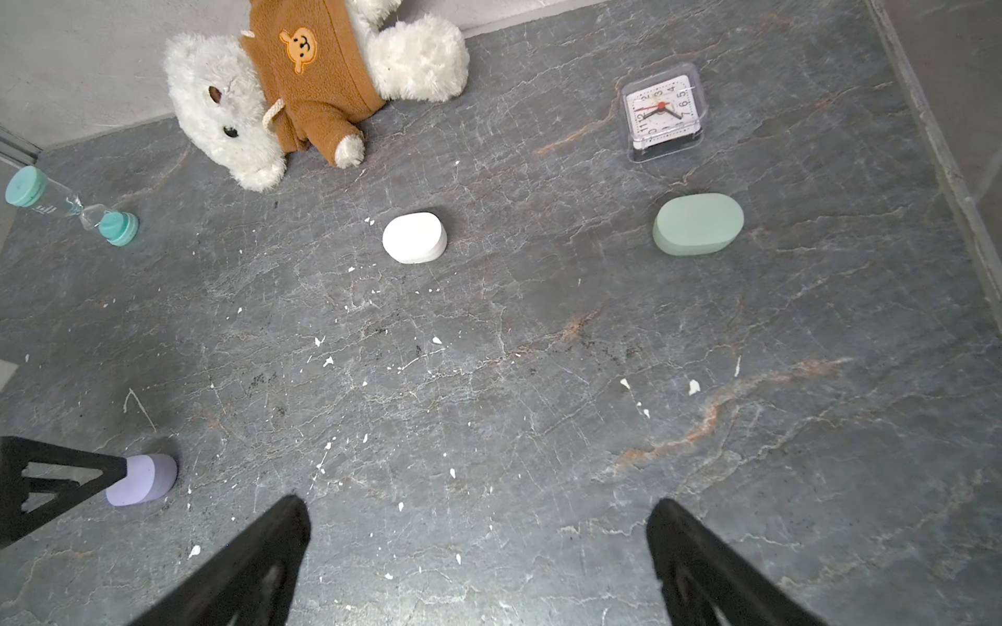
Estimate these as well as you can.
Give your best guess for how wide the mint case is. About 4 cm
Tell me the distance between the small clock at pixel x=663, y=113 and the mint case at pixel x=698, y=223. About 10 cm
